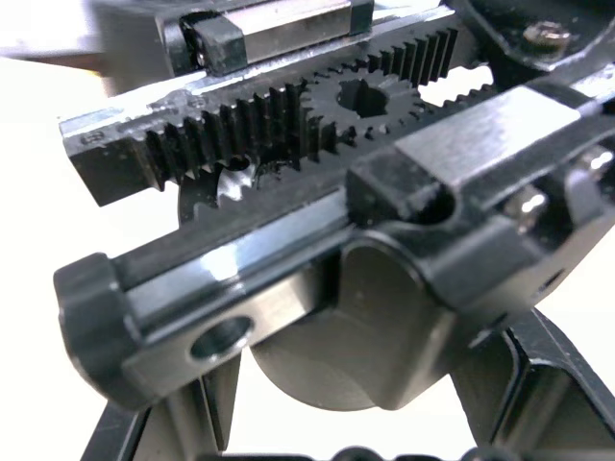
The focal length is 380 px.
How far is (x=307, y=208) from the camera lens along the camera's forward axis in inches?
2.53

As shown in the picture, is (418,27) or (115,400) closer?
(115,400)

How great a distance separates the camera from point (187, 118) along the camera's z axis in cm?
6.9

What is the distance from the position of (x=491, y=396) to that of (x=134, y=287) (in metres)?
0.069

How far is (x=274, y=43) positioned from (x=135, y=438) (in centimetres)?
7.4

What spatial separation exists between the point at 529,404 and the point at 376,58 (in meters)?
0.072

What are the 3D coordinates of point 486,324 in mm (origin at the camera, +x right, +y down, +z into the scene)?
(33, 17, 69)

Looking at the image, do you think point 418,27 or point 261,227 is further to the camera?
point 418,27

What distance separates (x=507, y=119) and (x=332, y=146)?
0.106ft

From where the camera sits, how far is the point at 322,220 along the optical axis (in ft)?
0.208

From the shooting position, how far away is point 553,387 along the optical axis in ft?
0.208

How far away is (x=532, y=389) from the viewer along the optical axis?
6.6cm

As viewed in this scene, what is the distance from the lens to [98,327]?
50 mm

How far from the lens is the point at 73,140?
0.218 ft

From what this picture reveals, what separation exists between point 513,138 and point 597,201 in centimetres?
1.8

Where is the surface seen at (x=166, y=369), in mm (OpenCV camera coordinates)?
(-21, 21, 57)

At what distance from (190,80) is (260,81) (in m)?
0.014

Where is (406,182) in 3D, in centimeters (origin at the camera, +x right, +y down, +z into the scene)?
(1.6, -0.7, 6.0)

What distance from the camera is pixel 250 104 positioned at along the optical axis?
70 millimetres

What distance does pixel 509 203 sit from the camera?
61 millimetres

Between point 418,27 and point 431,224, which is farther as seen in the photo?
point 418,27
